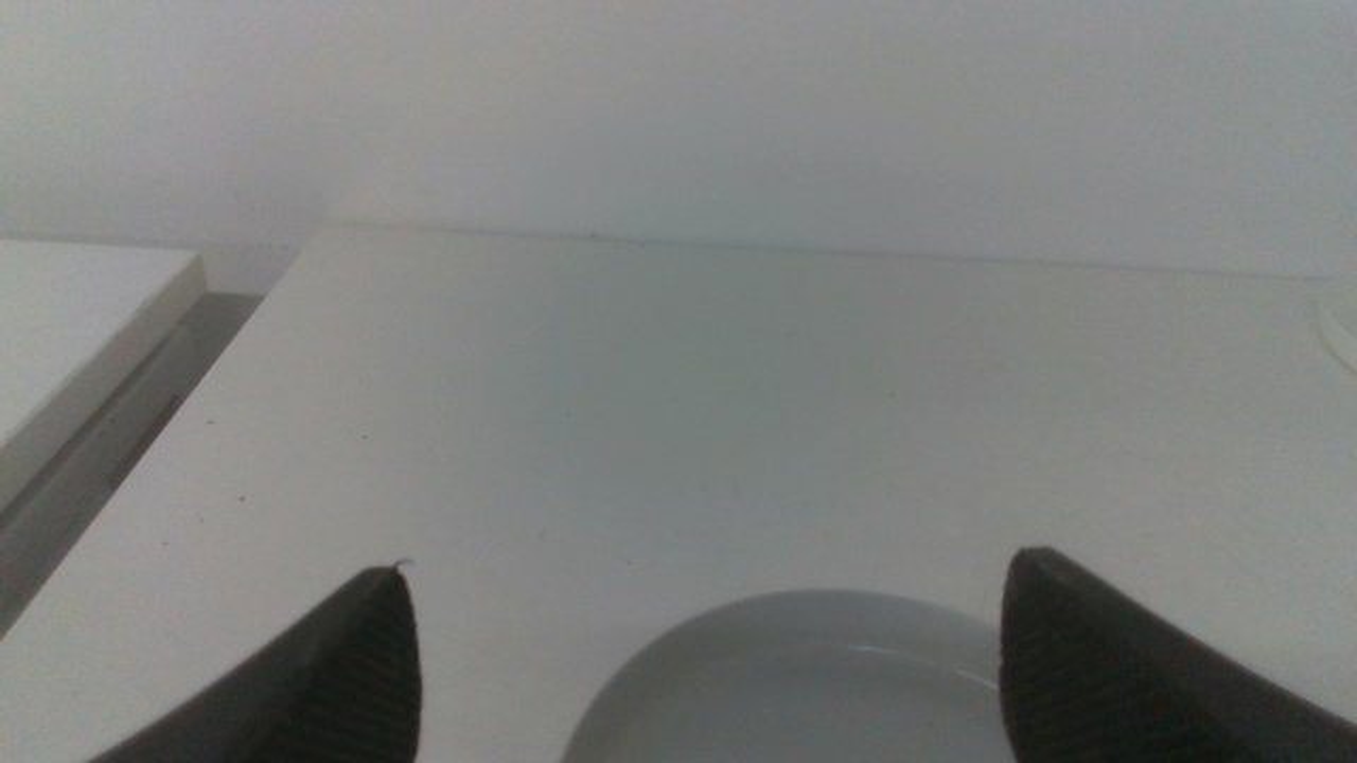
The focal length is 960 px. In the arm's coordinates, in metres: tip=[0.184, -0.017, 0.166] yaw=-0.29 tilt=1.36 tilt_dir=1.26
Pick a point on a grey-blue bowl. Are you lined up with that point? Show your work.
Grey-blue bowl: pixel (796, 683)
Going straight down, the gripper lands: below the picture
Offset right in the picture ≈ 0.054 m
Offset up in the picture ≈ 0.133 m
Picture right, in the arm's axes = (cos(yaw), sin(yaw)) = (cos(-0.29), sin(-0.29)) = (0.958, -0.286)
Picture up, in the arm's axes = (-sin(yaw), cos(yaw)) = (0.286, 0.958)
Move = offset right × picture right + offset up × picture up = 0.054 × (0.958, -0.286) + 0.133 × (0.286, 0.958) = (0.090, 0.112) m
Target = tip + move = (0.184, -0.017) + (0.090, 0.112) = (0.274, 0.095) m
Length of the move = √(0.090² + 0.112²) = 0.144 m
Lined up (within 0.02 m)? 0.144 ≥ 0.02, so no
